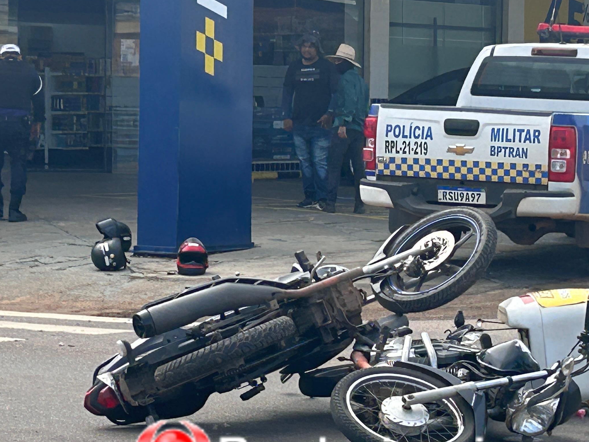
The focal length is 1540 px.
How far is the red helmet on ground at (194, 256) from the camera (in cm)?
1313.3
